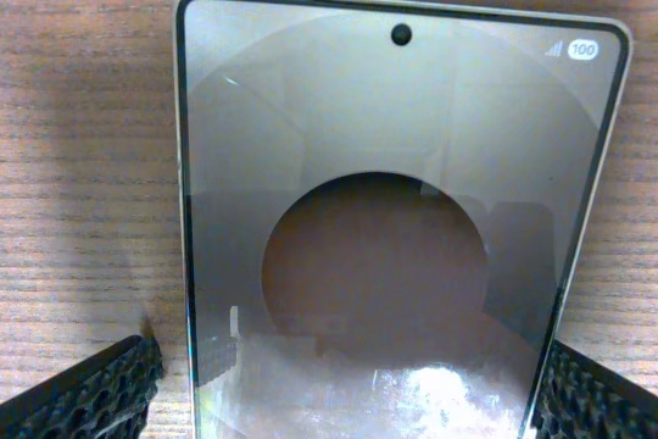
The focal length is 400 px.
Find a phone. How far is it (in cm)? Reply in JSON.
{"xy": [395, 123], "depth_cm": 7.9}
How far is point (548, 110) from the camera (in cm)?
7.9
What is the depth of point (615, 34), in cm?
7.5
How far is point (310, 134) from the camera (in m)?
0.080
